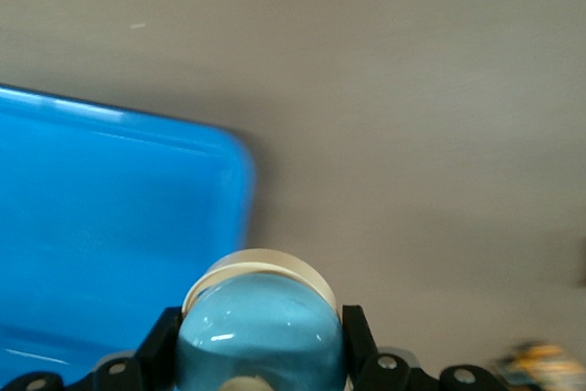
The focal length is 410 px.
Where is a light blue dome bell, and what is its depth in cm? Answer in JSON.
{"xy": [262, 342], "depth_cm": 12.2}
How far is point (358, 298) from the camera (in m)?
0.341
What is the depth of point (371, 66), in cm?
30.6
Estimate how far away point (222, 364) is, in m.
0.121
